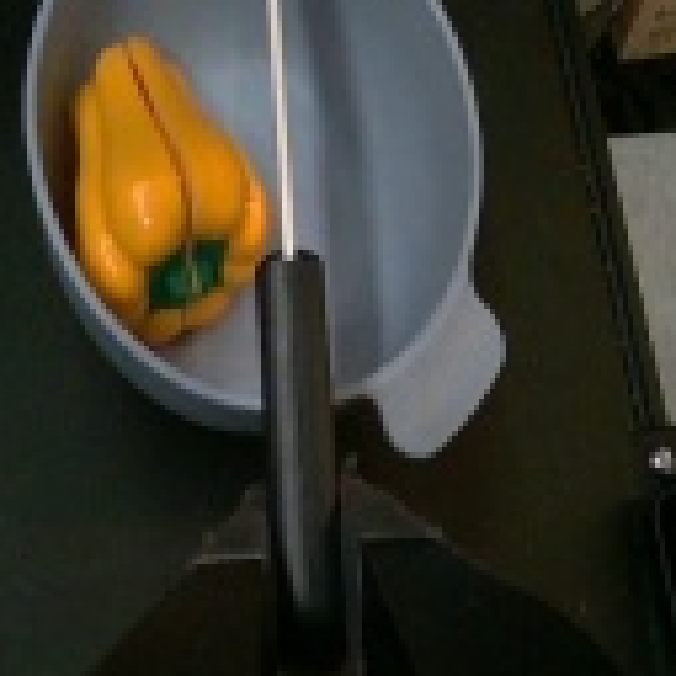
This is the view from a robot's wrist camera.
Distance from camera to the spot at [508, 119] minus distance to the bowl at [412, 29]: what is it in cm? Number only. 5.4
I'm trying to figure out if the spot at [391, 274] or the shiny yellow pepper at [162, 178] is closer to the camera. Which? shiny yellow pepper at [162, 178]
What distance is the spot at [652, 13] from the camera at in cm? Number only. 105.3
how far is it the bowl at [412, 29] to the shiny yellow pepper at [162, 178]
(in cm) Number only. 8.2
Depth to the spot at [417, 444], please. (in cm) Number only. 20.4
